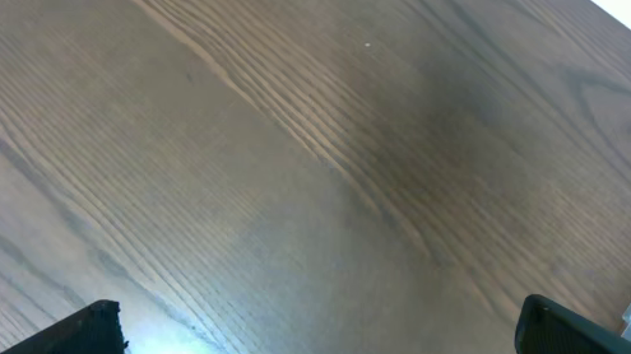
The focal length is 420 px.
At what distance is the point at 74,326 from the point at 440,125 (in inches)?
15.25

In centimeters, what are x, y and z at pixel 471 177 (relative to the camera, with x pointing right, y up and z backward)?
(15.2, -0.1, -40.7)

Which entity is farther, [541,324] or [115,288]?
[115,288]

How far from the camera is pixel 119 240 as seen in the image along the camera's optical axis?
0.366 meters

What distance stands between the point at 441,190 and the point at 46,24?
0.425 m

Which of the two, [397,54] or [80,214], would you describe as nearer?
[80,214]

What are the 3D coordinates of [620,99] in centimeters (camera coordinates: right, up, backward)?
(32.4, 8.2, -43.9)

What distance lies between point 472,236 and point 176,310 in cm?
27.8

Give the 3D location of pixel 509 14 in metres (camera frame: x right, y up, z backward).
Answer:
(0.213, 0.179, -0.453)

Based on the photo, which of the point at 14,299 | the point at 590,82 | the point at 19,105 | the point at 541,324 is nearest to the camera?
the point at 541,324

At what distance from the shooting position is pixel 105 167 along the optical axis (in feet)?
1.245

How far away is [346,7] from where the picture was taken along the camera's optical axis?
440 mm

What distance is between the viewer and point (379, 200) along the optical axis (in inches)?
15.51

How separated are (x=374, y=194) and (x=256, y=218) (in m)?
0.112

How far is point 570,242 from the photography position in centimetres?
39.9

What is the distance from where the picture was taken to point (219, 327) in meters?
0.357

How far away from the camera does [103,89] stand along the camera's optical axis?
0.396m

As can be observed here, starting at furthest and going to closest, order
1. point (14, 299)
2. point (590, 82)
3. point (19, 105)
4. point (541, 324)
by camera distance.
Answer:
point (590, 82)
point (19, 105)
point (14, 299)
point (541, 324)

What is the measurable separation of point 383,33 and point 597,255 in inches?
12.00

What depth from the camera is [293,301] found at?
0.366 m

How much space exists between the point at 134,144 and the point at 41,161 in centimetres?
8.5

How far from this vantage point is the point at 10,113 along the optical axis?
1.257 feet

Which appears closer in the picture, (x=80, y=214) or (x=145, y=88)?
(x=80, y=214)
